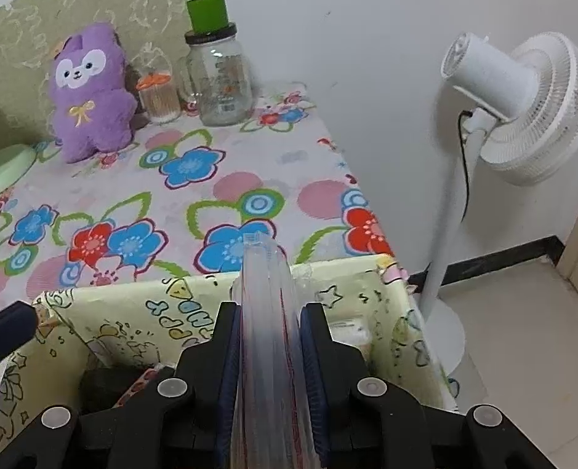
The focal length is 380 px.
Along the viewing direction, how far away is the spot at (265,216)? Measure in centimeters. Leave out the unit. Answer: 36.4
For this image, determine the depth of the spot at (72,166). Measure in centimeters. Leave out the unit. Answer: 50.5
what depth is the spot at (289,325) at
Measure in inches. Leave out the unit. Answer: 5.0
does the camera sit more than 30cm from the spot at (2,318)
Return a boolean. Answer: false
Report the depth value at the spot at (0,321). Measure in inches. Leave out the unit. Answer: 4.6
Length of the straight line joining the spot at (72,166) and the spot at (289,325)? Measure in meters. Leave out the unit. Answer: 0.518
